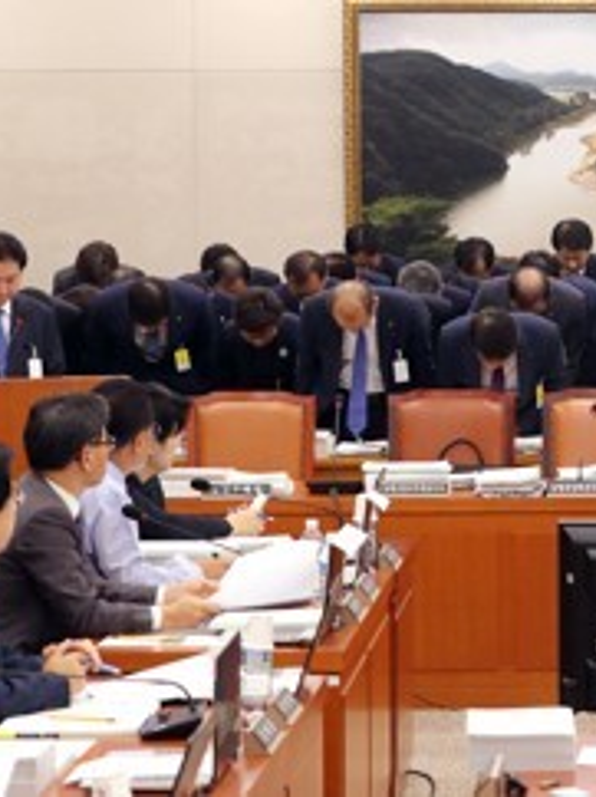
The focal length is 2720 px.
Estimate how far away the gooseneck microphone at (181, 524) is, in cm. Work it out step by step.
Opposite edges: (123, 515), (242, 533)
Physical size parallel to the image plane ≈ 32.9 cm
Size in pixels = √((242 − 123)² + (533 − 515)²) = 120 px
Depth = focal length × physical size / size in pixels = 2720 × 32.9 / 120 = 745.7 cm
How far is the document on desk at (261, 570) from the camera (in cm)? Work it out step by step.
Opposite edges: (212, 596), (324, 587)
Physical size parallel to the image plane ≈ 26.5 cm
Size in pixels = √((324 − 212)² + (596 − 587)²) = 112 px
Depth = focal length × physical size / size in pixels = 2720 × 26.5 / 112 = 643.6 cm
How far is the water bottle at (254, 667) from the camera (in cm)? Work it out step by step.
Opposite edges: (256, 616), (258, 707)
Physical size parallel to the image plane ≈ 17.9 cm
Size in pixels = √((258 − 256)² + (707 − 616)²) = 91 px
Depth = focal length × physical size / size in pixels = 2720 × 17.9 / 91 = 535.0 cm
